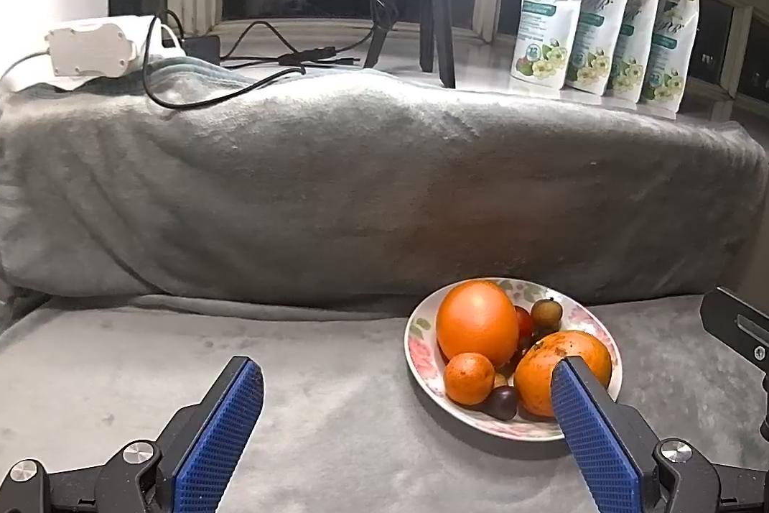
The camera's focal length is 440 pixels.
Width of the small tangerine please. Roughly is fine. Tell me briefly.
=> 4 centimetres wide.
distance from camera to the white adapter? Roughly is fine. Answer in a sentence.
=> It's roughly 29 centimetres from the lens.
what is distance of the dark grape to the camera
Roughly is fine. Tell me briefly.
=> Around 29 centimetres.
